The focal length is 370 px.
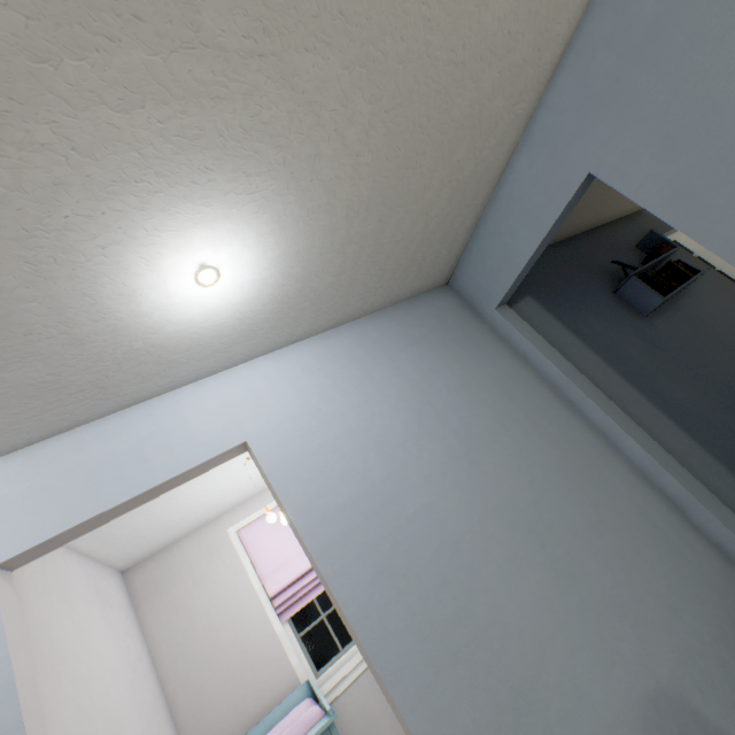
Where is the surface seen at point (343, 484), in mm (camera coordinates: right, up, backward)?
(-106, -525, -1656)

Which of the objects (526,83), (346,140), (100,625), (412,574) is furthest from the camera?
(100,625)

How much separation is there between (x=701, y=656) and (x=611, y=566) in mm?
437

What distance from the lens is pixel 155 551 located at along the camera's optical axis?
3205 mm

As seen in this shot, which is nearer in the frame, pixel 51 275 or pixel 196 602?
pixel 51 275

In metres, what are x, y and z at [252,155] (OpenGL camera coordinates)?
(-0.36, 0.65, -1.13)

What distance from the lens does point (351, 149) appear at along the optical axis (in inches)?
52.5

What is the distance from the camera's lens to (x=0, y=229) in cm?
90

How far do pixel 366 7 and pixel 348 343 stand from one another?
4.65ft

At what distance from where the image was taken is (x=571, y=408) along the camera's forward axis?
222 centimetres

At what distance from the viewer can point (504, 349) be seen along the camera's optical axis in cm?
239

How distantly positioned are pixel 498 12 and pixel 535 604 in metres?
2.25

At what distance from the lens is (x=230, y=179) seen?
1.15m

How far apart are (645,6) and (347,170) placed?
4.12ft

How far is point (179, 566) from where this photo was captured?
3197 mm

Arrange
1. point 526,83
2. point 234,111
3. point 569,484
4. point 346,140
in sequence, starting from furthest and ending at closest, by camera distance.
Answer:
1. point 569,484
2. point 526,83
3. point 346,140
4. point 234,111

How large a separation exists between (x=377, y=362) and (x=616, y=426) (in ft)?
4.54

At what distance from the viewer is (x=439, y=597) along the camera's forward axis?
4.83 feet

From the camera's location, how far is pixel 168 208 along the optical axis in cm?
110

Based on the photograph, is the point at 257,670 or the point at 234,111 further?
the point at 257,670

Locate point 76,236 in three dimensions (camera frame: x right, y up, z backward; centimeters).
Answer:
(-80, 36, -101)

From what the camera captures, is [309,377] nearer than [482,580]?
No

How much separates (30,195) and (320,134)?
32.3 inches
